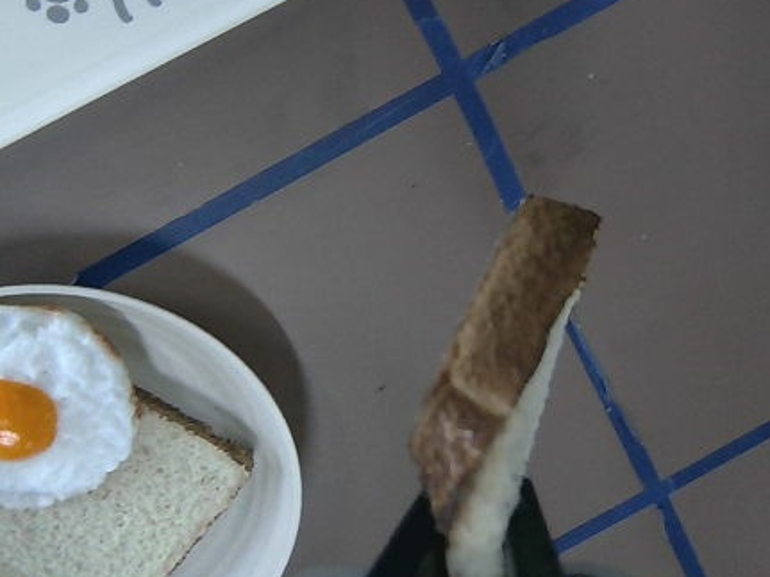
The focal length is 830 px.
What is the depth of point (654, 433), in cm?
41.0
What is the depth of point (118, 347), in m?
0.344
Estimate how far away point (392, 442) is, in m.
0.385
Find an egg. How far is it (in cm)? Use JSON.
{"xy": [9, 399], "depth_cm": 31.2}
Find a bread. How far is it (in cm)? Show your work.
Position in the image: (477, 422)
Edges: (422, 409), (532, 433)
Size in pixels = sqrt((532 - 422)**2 + (433 - 409)**2) = 113 px
Actual size ~ 2.0 cm
Distance from the camera = focal length * actual size / size in pixels = 830 * 2.0 / 113 = 14.7 cm
